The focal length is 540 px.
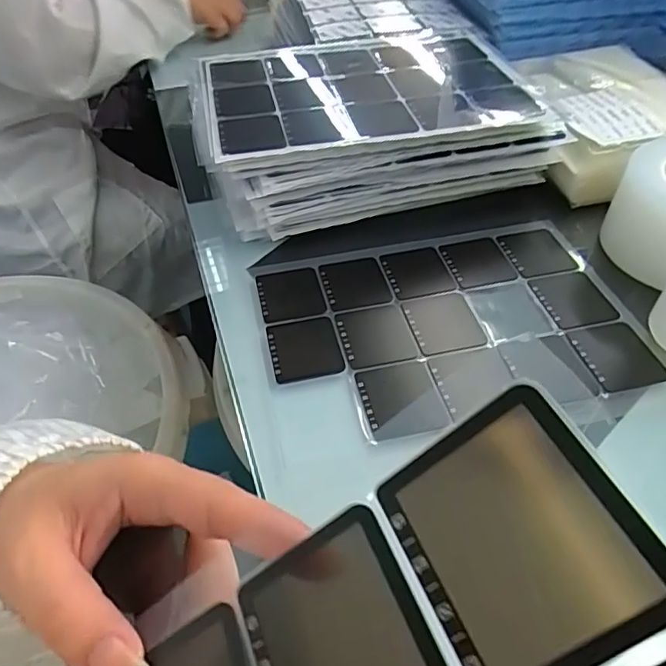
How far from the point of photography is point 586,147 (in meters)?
0.47

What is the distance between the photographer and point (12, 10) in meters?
0.62

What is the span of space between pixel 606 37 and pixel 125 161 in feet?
2.47

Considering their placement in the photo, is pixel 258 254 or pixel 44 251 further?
pixel 44 251

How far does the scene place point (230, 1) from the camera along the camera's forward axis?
2.482ft

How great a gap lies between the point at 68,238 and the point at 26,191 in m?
0.09

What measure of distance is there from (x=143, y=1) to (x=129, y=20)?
0.03 m

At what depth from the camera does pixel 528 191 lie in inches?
19.80

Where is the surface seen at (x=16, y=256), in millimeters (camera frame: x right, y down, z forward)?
(-486, -118, 825)

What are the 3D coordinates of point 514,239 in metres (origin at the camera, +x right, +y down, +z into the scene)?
(0.157, -0.081, 0.472)

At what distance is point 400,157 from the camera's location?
0.44 m

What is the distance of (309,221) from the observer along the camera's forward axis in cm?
46.4

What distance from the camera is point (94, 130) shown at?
1.00 meters

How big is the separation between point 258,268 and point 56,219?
0.54m

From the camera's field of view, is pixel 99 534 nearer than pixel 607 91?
Yes

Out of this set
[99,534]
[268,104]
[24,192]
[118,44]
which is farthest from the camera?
[24,192]

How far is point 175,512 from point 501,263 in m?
0.35

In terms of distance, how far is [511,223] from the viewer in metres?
0.49

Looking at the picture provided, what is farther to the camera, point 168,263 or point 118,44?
point 168,263

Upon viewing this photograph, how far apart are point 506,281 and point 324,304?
0.482 feet

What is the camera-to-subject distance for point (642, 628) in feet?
0.34

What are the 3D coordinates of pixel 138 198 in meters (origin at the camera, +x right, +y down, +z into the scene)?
(-0.321, -0.223, 0.885)

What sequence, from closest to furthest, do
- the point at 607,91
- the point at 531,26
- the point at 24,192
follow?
the point at 607,91 → the point at 531,26 → the point at 24,192
